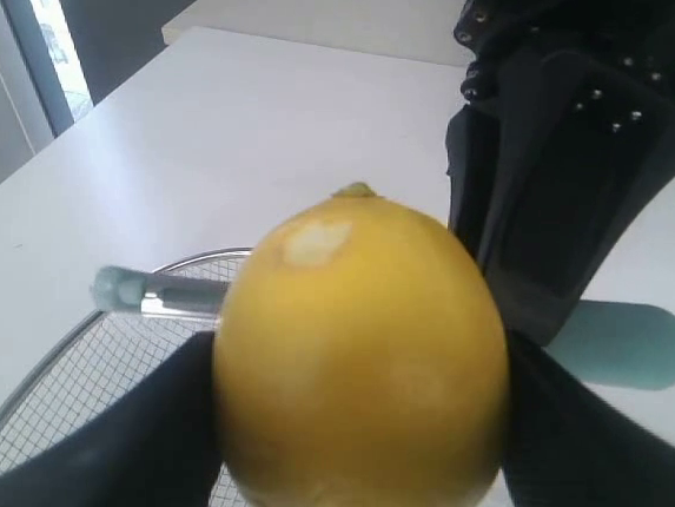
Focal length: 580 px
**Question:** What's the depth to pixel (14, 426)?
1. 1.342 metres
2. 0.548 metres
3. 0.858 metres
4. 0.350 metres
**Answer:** 4.

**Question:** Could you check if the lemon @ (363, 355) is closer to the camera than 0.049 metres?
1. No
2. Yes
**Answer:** 1.

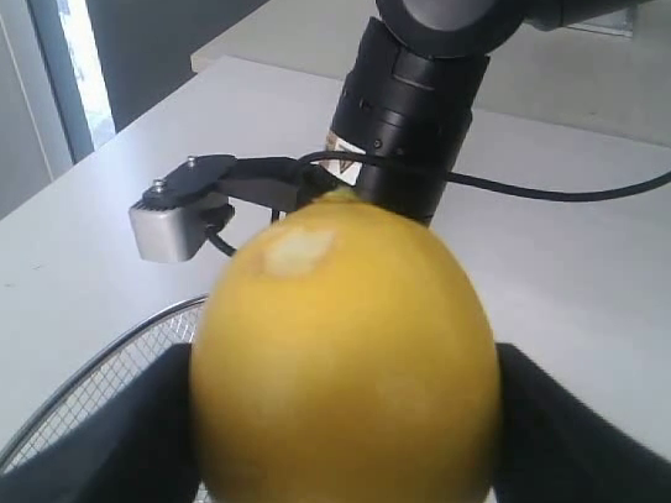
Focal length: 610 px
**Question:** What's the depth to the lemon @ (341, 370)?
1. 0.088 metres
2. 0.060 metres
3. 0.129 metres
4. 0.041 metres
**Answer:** 1.

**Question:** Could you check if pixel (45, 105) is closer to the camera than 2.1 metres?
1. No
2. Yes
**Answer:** 2.

